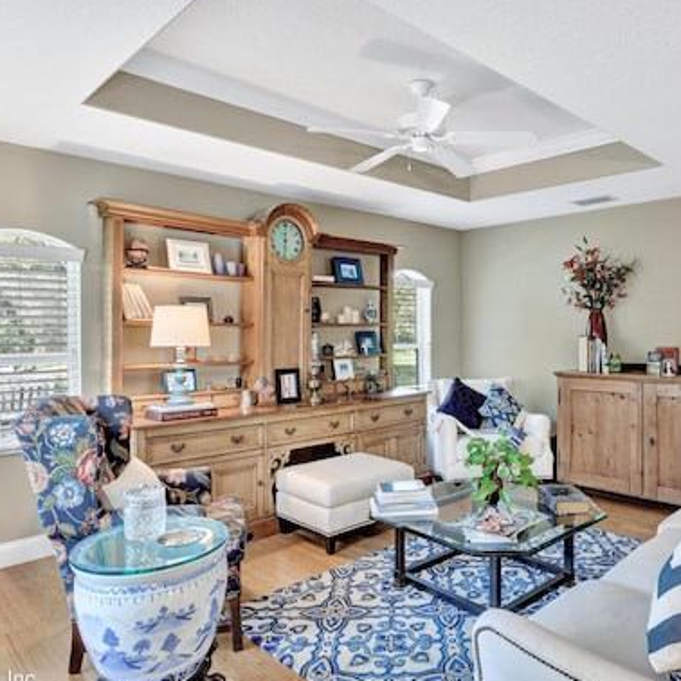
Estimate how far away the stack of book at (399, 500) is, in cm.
292.0
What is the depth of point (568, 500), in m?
2.887
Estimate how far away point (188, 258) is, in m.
3.953
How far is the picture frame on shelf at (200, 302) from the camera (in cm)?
410.5
